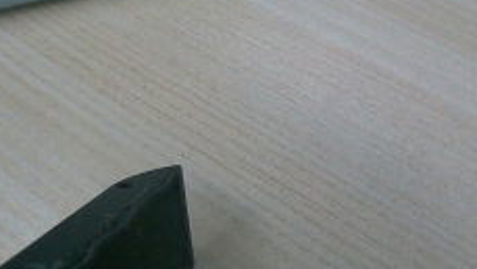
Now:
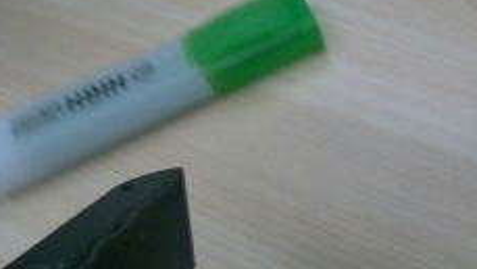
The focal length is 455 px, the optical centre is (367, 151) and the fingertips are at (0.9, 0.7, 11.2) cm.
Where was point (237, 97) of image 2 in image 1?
out of view
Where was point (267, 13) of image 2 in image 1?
out of view
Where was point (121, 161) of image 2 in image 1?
[25, 27]
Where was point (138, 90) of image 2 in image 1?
out of view
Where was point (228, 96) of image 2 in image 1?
out of view
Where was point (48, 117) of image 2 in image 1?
out of view
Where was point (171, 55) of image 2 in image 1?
out of view
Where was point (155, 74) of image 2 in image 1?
out of view
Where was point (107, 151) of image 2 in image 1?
[7, 11]
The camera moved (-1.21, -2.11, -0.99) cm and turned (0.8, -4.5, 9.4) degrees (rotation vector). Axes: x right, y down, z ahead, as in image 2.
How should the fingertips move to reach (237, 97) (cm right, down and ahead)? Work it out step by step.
Match in image 1: out of view, so can't triangulate
Depth ≈ 15.1 cm
Right of the camera = (x − centre x) × depth / focal length = (237 − 367) × 15.1 / 455 = -4.3 cm
Down from the camera = (y − centre y) × depth / focal length = (97 − 151) × 15.1 / 455 = -1.8 cm
Offset = (right, down, depth) − fingertips = (-4.3, -1.8, 15.1) − (0.9, 0.7, 11.2) = (-5.2, -2.5, 3.9) cm
Is that point where the fingertips would close? no
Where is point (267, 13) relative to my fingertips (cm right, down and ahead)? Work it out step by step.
Match in image 1: out of view, so can't triangulate
Depth ≈ 14.5 cm
Right of the camera = (x − centre x) × depth / focal length = (267 − 367) × 14.5 / 455 = -3.2 cm
Down from the camera = (y − centre y) × depth / focal length = (13 − 151) × 14.5 / 455 = -4.4 cm
Offset = (right, down, depth) − fingertips = (-3.2, -4.4, 14.5) − (0.9, 0.7, 11.2) = (-4.1, -5.1, 3.3) cm
Is that point where the fingertips would close? no
